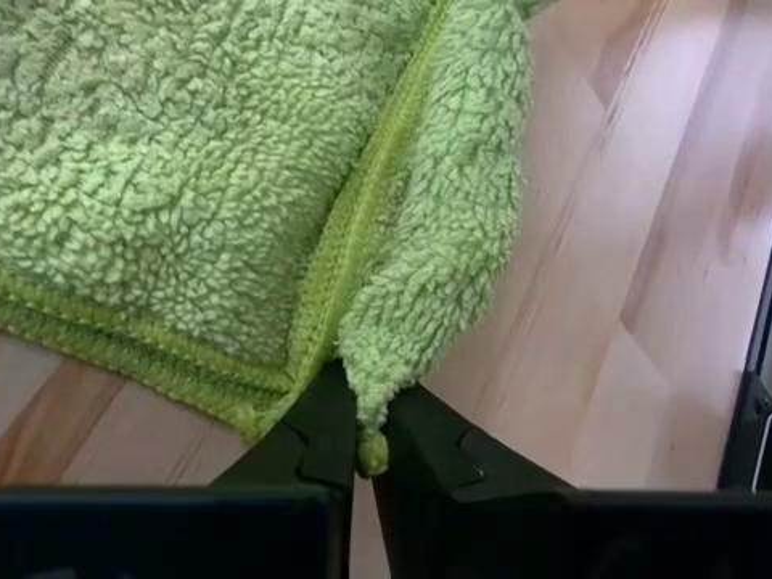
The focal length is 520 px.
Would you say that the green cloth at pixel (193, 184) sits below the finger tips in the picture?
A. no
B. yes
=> A. no
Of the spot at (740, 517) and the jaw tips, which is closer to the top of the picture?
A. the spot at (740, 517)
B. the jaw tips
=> B. the jaw tips
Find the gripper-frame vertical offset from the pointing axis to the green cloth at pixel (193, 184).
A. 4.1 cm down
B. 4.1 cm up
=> B. 4.1 cm up
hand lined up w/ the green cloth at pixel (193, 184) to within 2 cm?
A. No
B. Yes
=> A. No
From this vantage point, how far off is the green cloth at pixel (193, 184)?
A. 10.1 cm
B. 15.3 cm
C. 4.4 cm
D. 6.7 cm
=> A. 10.1 cm
